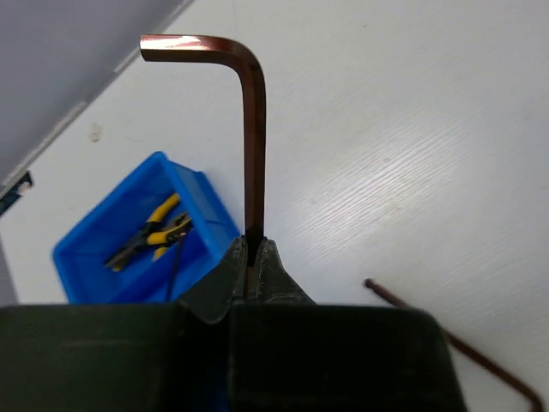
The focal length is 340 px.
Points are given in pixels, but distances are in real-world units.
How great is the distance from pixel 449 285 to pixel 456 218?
0.210 feet

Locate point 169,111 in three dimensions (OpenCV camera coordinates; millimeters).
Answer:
(-139, -138, 472)

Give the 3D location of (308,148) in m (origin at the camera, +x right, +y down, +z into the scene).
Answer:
(0.046, -0.069, 0.387)

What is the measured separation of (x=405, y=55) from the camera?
357mm

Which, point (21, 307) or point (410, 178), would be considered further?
point (410, 178)

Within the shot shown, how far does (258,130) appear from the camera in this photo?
0.12 m

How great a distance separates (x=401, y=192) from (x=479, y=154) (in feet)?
0.26

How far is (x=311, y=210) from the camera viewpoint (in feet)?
1.23

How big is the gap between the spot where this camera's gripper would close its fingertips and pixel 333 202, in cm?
23.3

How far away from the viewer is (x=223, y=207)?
41.5 centimetres

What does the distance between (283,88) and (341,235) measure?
19.0 cm

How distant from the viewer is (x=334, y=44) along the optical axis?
0.39 meters

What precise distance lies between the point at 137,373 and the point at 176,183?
0.33 metres

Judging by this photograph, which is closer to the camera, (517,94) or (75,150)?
(517,94)

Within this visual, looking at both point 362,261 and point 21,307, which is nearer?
point 21,307

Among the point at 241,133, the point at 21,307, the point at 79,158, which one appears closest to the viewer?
the point at 21,307

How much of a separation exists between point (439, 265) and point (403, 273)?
0.03m

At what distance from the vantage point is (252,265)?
115mm

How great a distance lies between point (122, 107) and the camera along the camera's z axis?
0.51 metres

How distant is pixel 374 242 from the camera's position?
34.6 cm

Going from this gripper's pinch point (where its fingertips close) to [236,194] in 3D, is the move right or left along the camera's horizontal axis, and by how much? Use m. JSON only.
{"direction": "left", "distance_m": 0.034}

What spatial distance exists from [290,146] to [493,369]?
0.961 feet

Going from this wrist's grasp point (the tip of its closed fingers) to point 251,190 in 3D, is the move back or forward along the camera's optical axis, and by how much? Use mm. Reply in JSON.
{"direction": "back", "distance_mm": 21}

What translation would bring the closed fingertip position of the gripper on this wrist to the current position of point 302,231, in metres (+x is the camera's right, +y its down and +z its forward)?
(0.044, 0.008, 0.228)

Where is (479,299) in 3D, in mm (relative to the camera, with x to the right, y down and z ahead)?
(194, 82, 305)

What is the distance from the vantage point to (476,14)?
0.34 meters

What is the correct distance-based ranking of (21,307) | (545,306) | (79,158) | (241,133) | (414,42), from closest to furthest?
1. (21,307)
2. (545,306)
3. (414,42)
4. (241,133)
5. (79,158)
